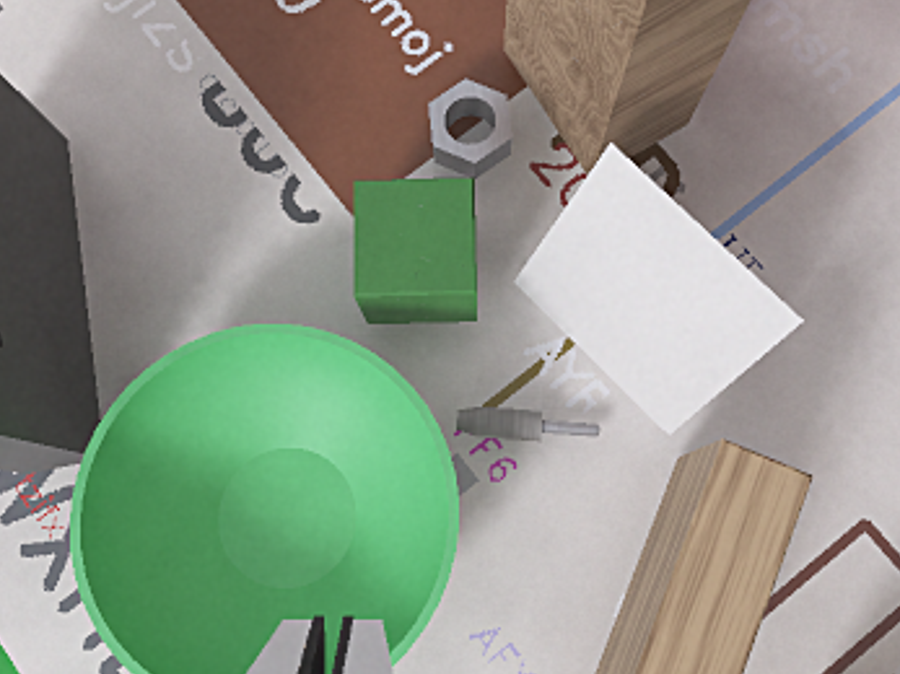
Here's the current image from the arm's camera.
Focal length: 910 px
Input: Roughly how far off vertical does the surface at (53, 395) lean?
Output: 0 deg
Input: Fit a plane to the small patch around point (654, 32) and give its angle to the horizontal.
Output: 90 deg
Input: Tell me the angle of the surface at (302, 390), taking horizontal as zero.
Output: 40 deg
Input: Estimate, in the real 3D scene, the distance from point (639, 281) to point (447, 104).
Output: 3.4 in
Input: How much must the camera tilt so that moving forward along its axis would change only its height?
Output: 13 deg
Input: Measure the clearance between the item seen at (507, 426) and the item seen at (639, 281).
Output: 0.6 in
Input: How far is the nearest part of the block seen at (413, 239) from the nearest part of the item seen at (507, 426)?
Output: 1.1 in
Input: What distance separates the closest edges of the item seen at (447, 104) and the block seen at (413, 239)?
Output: 0.5 in
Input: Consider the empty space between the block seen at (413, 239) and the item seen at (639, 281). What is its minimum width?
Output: 0.5 in
